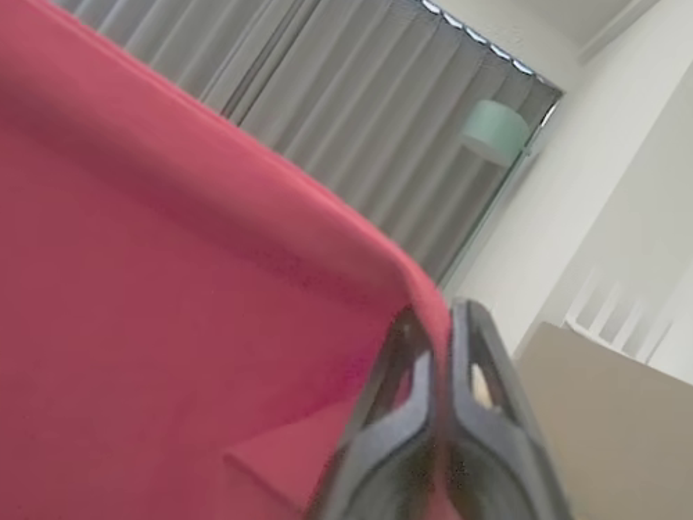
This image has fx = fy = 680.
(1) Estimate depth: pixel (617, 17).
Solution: 307.0 centimetres
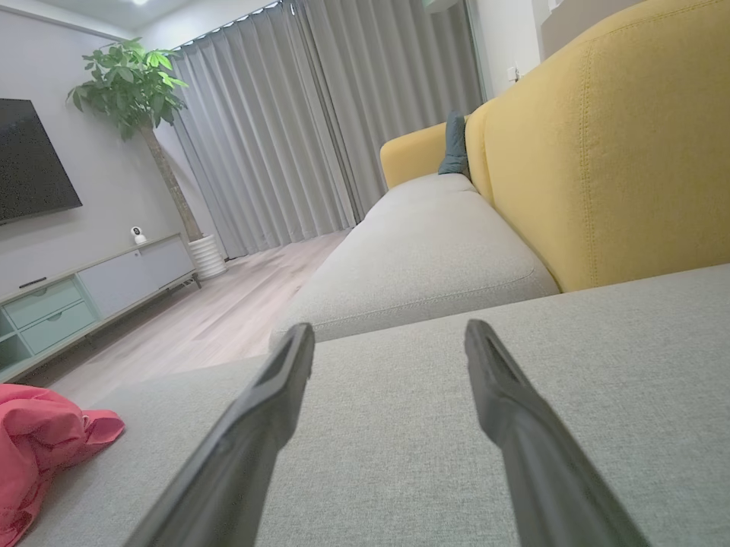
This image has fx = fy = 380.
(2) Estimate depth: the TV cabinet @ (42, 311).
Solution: 203.0 centimetres
